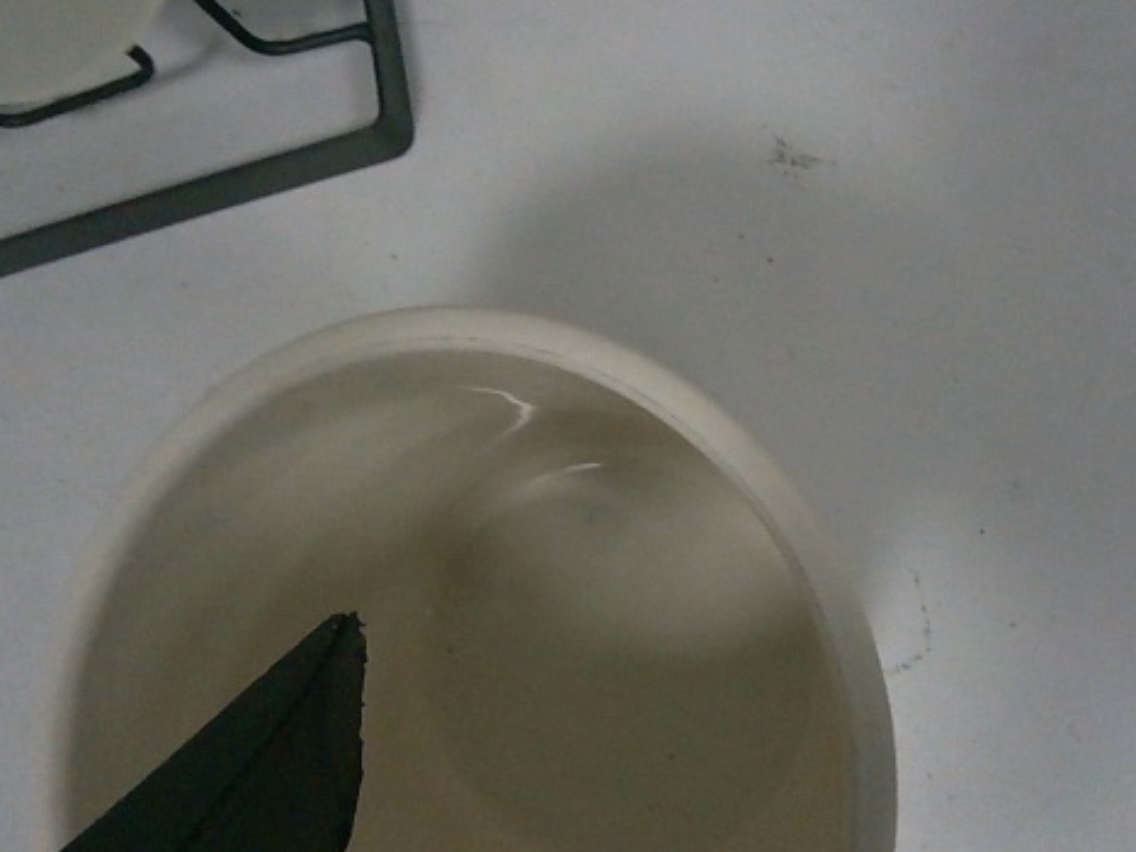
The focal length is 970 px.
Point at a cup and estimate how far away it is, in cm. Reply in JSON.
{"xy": [629, 724], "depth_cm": 17.8}
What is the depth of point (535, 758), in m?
0.180
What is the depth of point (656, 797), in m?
0.175
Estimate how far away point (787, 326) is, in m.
0.184
